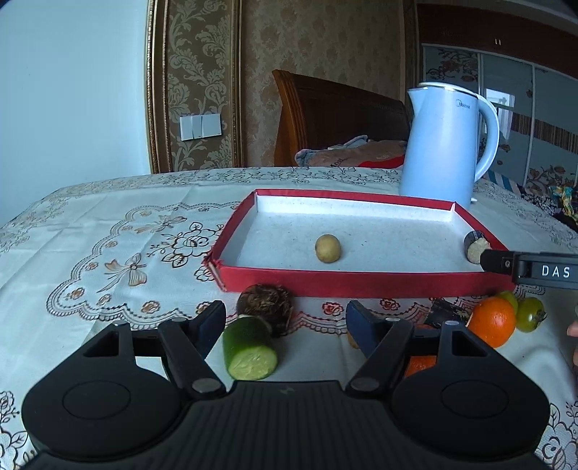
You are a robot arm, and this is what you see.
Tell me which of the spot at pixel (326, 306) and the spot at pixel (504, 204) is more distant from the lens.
I think the spot at pixel (504, 204).
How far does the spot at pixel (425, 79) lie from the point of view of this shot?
Maybe 282.5 centimeters.
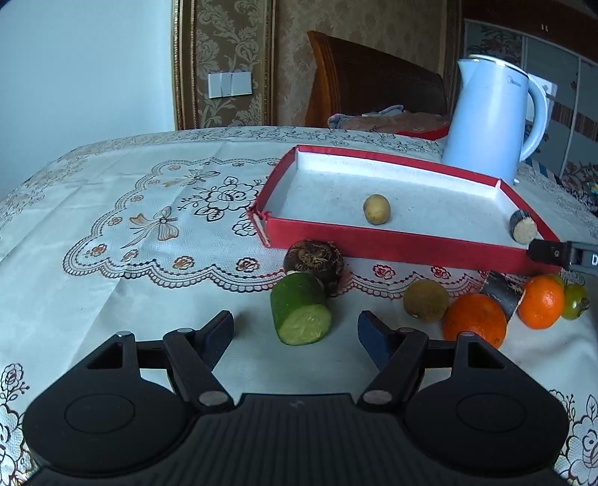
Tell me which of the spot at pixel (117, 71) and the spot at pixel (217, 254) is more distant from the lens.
I think the spot at pixel (117, 71).
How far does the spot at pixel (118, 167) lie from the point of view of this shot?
Maybe 40.0 centimeters.
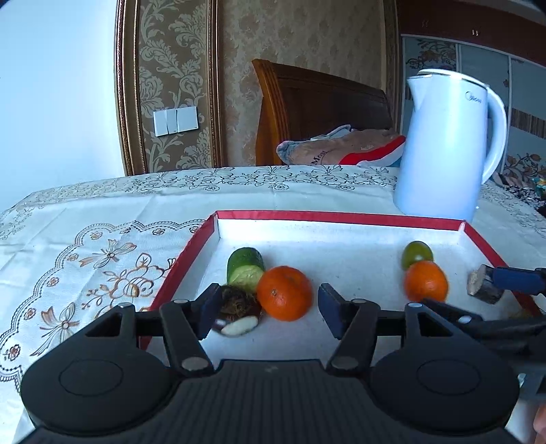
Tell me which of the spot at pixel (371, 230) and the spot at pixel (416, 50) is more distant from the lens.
I think the spot at pixel (416, 50).
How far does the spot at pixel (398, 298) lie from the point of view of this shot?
Maybe 20.2 centimeters.
